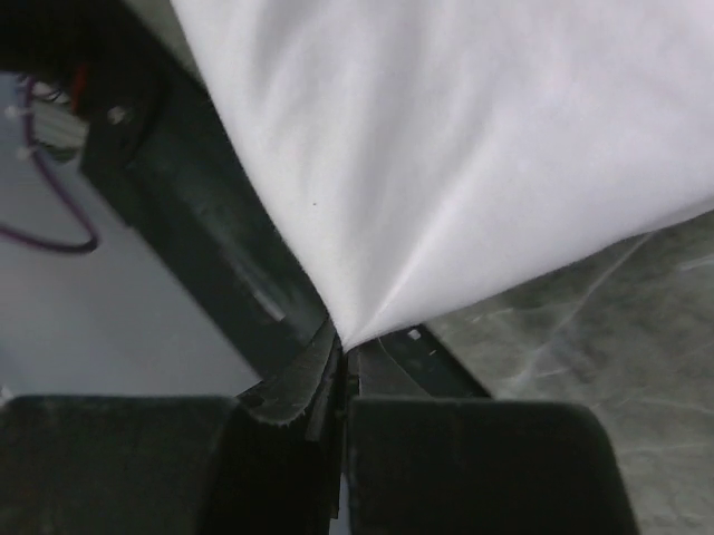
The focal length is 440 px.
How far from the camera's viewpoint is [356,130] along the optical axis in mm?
117

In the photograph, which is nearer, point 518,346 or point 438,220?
point 438,220

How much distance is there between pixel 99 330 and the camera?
39.1 cm

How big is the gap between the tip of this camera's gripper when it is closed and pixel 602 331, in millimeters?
117

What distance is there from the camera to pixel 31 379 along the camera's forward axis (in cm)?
49.2

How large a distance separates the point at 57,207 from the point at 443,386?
352 millimetres

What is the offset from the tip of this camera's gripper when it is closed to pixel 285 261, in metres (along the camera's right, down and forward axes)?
(-0.043, -0.021, 0.113)

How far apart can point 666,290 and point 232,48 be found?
18.1cm

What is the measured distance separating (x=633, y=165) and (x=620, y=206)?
1.1 cm

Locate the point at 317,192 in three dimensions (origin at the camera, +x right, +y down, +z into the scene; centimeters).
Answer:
(-1.3, -1.9, 11.5)

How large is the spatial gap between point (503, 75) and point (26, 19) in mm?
289

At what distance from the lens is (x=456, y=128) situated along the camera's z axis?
0.119 meters

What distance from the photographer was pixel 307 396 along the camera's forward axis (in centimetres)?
7.7

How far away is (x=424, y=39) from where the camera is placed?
123mm

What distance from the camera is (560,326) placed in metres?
0.199

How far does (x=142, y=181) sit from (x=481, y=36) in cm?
26.2

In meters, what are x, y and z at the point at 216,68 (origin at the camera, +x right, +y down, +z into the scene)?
(-0.041, -0.054, 0.119)

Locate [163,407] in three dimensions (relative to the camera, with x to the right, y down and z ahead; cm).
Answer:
(-1.6, 1.1, 3.3)

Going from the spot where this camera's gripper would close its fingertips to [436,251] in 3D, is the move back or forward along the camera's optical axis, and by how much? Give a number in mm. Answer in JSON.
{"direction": "back", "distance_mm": 38}

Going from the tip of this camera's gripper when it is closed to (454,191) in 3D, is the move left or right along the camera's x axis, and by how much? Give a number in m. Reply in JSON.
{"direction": "right", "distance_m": 0.028}

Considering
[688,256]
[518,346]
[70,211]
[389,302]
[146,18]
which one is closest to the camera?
[389,302]

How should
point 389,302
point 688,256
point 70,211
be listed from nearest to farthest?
point 389,302
point 688,256
point 70,211

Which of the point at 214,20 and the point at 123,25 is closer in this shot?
the point at 214,20

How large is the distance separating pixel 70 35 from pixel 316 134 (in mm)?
262

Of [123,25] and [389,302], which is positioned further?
[123,25]

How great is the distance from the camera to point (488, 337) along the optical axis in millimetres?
218

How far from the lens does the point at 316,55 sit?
11.9cm
